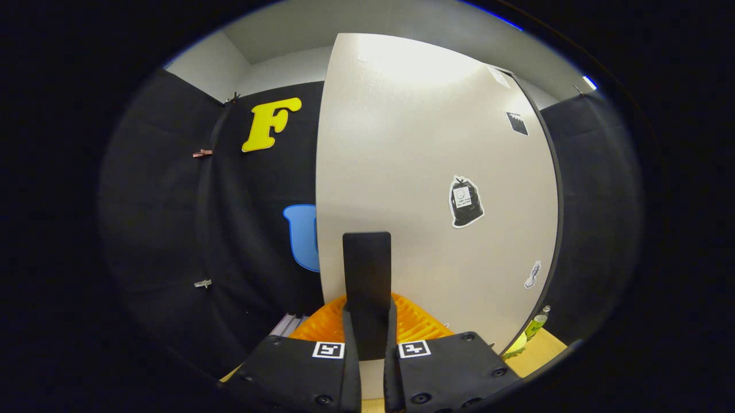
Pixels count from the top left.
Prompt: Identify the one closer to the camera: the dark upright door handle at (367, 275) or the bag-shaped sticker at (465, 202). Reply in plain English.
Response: Going with the dark upright door handle.

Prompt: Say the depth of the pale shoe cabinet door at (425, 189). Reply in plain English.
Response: The depth is 182 mm.

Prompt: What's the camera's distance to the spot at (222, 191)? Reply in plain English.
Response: Roughly 603 mm from the viewpoint.

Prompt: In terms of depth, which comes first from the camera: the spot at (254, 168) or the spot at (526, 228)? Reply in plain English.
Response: The spot at (526, 228) is in front.

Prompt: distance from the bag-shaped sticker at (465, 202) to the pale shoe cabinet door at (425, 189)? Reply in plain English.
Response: 50 mm or so.

